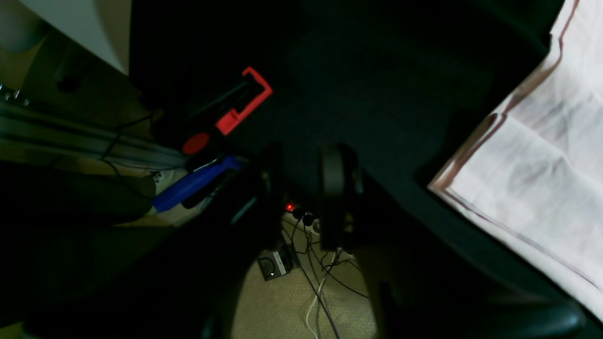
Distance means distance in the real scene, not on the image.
measured distance point (487, 124) to point (379, 155):
8.0 cm
point (516, 155) camera distance:
18.1 cm
point (558, 294) distance from lens:
16.9 cm
